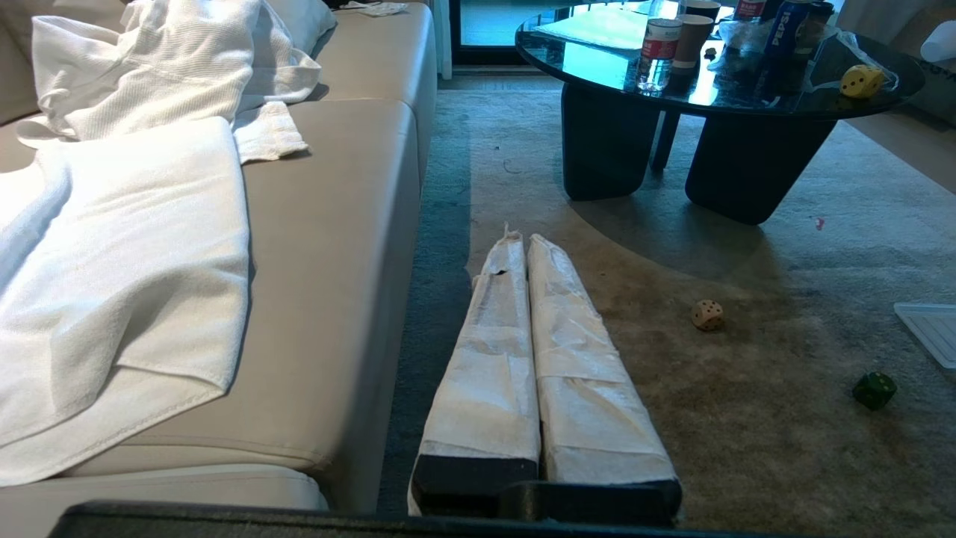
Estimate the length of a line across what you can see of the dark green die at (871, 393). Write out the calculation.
Physical size ≈ 6.7 cm
Opposite edges: (862, 404), (886, 376)
Apparent size = √((886 − 862)² + (404 − 376)²) = 37 px
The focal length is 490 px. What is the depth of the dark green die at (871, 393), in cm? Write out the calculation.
Distance from the camera = focal length × physical size / apparent size = 490 × 6.7 / 37 = 88.7 cm
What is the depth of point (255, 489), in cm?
33.7
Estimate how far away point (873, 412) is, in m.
0.92
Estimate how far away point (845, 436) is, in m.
0.88
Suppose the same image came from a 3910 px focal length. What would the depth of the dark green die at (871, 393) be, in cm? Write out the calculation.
Distance from the camera = focal length × physical size / apparent size = 3910 × 6.7 / 37 = 708.0 cm
